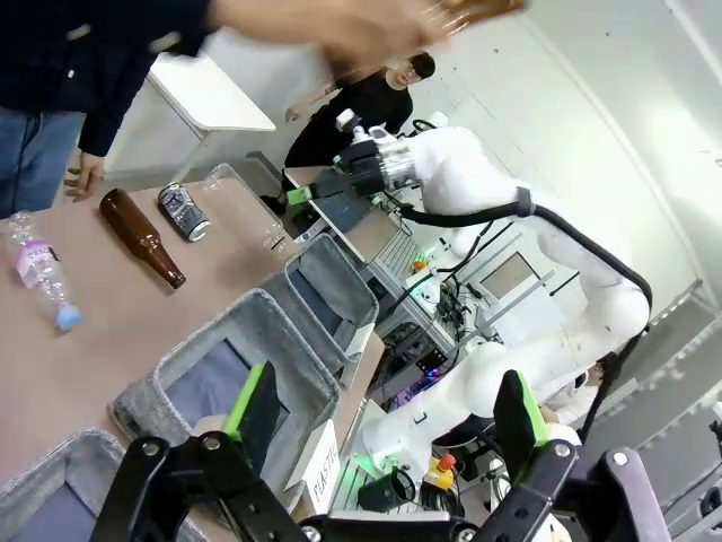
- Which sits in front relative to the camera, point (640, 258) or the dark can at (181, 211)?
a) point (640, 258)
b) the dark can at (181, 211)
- b)
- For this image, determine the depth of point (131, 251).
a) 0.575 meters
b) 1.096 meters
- a)
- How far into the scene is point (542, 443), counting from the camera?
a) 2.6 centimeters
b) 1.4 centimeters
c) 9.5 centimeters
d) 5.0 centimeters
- c)
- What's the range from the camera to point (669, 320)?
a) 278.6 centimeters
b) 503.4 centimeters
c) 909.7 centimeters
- a)
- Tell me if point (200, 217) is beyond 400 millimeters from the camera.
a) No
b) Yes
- b)
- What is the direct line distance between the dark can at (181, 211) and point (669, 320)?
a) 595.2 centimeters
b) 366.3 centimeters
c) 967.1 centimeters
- b)
